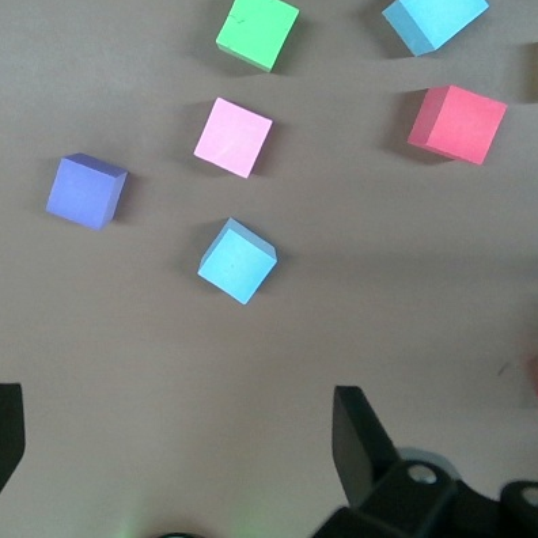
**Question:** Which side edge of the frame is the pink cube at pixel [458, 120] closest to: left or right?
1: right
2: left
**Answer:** 1

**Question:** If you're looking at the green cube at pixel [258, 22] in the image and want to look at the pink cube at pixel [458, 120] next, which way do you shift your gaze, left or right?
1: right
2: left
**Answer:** 1

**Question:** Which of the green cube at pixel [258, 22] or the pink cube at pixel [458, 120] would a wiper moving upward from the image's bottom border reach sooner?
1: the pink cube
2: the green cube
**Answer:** 1

